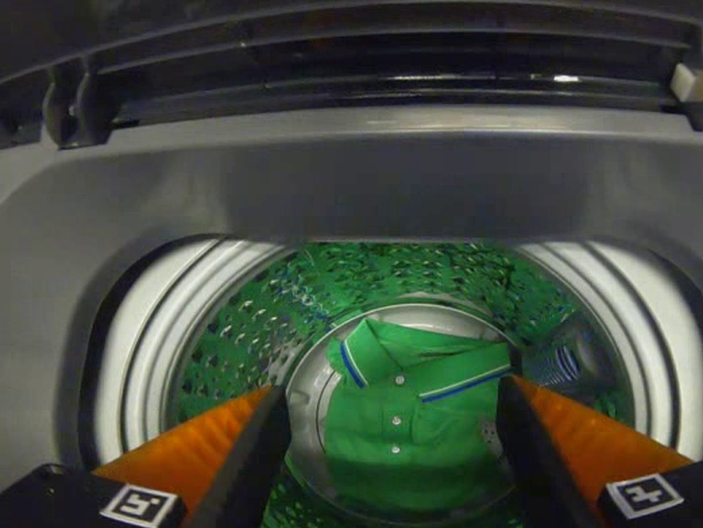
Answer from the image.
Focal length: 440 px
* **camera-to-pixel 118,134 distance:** 140 mm
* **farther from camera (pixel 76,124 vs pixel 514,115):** pixel 76,124
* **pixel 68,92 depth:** 132 mm
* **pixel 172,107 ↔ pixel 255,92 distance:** 35 mm
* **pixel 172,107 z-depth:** 142 mm
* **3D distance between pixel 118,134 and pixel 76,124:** 22 mm
